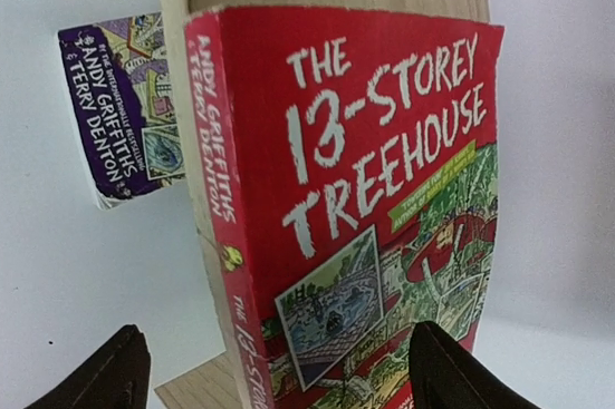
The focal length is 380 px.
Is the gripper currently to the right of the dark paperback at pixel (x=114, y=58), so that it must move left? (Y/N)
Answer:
Y.
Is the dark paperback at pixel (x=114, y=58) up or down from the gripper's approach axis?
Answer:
Up.
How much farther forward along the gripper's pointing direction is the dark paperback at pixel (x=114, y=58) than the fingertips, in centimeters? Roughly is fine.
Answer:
About 19 cm.
